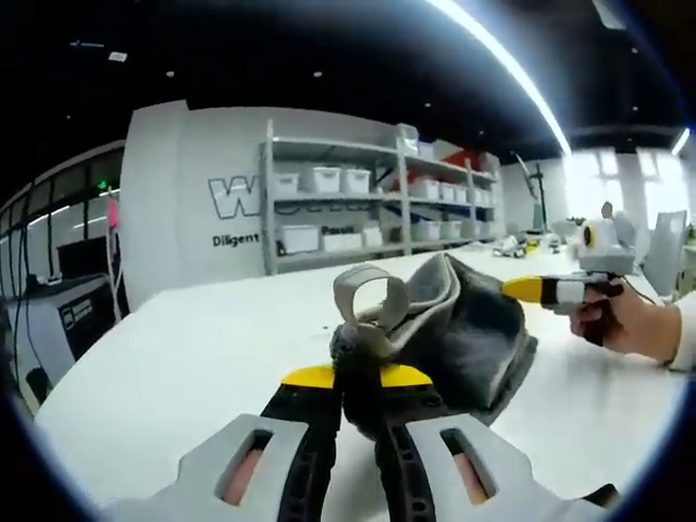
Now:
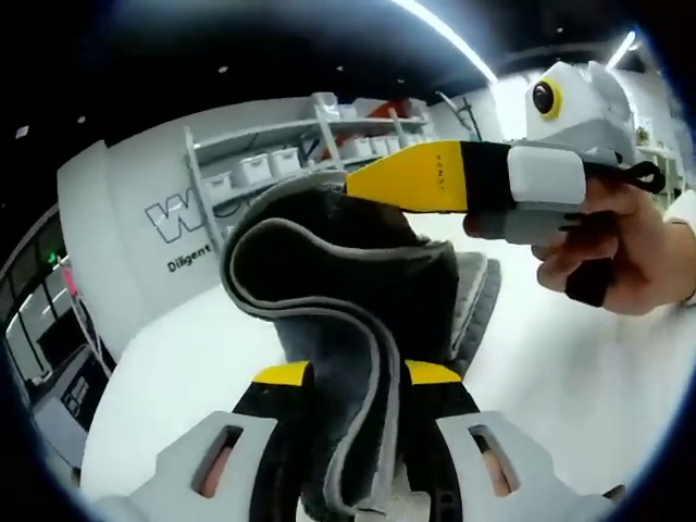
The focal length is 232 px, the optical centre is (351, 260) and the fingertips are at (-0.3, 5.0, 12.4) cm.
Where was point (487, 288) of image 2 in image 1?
[524, 361]
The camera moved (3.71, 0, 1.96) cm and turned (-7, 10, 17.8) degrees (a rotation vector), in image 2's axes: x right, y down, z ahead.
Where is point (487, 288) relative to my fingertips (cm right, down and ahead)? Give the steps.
Same point in image 1: (524, 361)
Lens distortion: too large to triangulate
Depth ≈ 20.1 cm
Right of the camera ≈ 13.5 cm
Down from the camera ≈ 2.8 cm
Offset = (right, down, depth) − fingertips = (13.5, 2.8, 20.1) − (-0.3, 5.0, 12.4) = (13.8, -2.2, 7.7) cm
Is that point where the fingertips would close? no
